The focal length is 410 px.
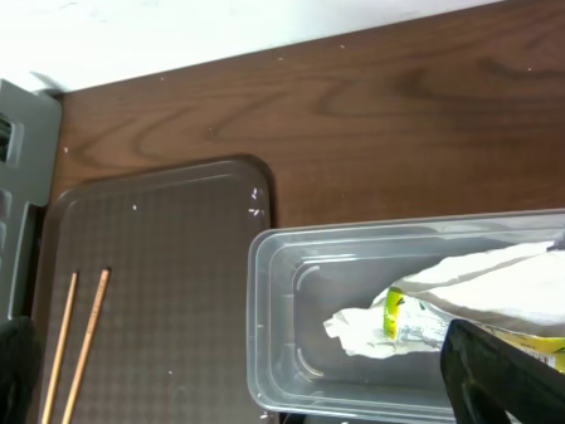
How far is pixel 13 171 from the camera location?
18.51 inches

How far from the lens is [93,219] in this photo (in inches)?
19.22

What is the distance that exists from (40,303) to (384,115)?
458 millimetres

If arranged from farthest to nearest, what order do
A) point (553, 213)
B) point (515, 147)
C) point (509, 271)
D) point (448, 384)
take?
point (515, 147), point (509, 271), point (553, 213), point (448, 384)

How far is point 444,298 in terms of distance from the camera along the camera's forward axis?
1.147 feet

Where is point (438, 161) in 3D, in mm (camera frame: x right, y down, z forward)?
(149, -49, 413)

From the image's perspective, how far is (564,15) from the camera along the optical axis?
1.391ft

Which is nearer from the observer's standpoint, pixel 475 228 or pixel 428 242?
pixel 475 228

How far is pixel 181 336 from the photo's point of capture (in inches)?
16.56

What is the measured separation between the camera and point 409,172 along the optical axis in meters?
0.417

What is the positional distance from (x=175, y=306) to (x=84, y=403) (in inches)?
5.82

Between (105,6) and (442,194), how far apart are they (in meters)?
0.401

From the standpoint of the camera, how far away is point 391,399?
351 millimetres

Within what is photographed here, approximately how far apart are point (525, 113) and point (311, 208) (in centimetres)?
21.7

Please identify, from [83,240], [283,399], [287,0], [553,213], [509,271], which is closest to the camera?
[553,213]

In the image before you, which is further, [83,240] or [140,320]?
[83,240]

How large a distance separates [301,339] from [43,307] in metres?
0.320

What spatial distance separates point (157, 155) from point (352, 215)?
9.83 inches

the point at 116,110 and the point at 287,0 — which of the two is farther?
the point at 116,110

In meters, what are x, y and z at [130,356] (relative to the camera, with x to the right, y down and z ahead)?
(-0.165, 0.157, 0.429)

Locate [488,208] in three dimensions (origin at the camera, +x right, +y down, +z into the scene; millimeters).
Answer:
(185, -4, 391)

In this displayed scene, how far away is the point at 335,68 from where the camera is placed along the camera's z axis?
0.470 meters

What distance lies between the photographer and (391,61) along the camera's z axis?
17.94 inches
